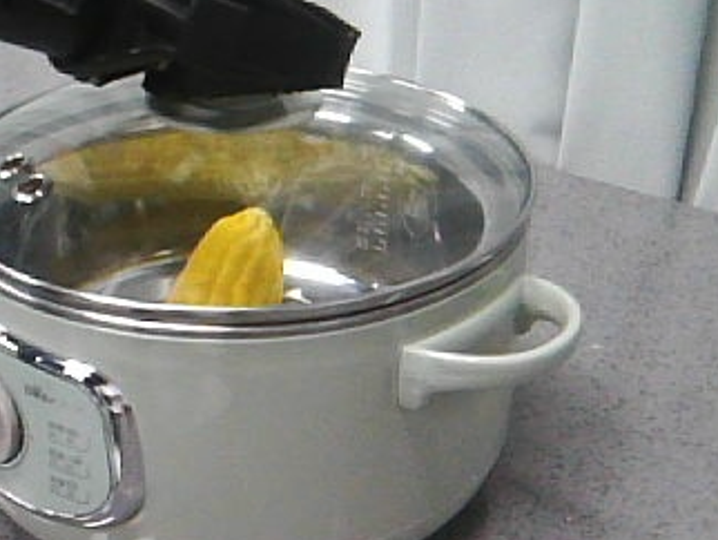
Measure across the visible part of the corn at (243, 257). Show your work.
Real span ~ 4.1 cm
Endpoints: (190, 257), (282, 257)
Span in the image = 282 - 190 = 92 px
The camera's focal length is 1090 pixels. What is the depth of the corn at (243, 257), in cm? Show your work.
Depth = focal length * real span / span in the image = 1090 * 4.1 / 92 = 48.6 cm
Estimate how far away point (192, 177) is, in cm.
52.8
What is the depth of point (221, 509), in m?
0.385
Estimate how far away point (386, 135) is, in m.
0.495
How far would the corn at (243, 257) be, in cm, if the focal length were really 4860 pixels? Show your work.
Depth = focal length * real span / span in the image = 4860 * 4.1 / 92 = 216.6 cm
